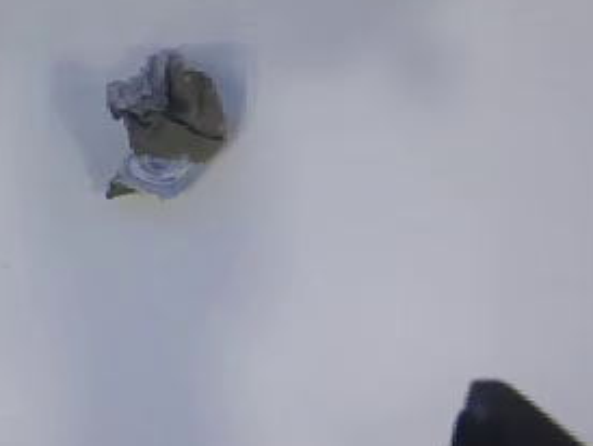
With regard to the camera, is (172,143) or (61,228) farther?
(61,228)

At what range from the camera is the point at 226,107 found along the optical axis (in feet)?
1.03

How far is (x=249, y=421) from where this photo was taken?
32.7 centimetres

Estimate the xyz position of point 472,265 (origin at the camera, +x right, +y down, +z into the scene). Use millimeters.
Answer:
(51, 12, 318)

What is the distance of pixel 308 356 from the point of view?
32.4cm

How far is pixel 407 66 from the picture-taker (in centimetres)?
31.0

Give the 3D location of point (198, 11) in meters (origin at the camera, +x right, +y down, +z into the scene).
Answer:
(-0.029, -0.062, 0.310)

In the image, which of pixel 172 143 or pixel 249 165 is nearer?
pixel 172 143

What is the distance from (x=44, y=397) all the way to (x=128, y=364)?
0.096 ft

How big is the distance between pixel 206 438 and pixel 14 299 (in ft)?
0.24

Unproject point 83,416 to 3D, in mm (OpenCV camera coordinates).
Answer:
(-66, 60, 329)

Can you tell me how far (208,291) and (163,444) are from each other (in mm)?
51

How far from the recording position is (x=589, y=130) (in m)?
0.31

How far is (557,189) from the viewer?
0.32 metres

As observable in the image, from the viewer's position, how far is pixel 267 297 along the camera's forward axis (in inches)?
12.66

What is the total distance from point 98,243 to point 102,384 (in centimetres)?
4.4

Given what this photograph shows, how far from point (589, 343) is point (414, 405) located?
0.176ft

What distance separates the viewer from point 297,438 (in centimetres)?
32.8

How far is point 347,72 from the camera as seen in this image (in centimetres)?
31.1

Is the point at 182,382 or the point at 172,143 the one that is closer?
the point at 172,143

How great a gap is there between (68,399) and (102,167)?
2.90 inches
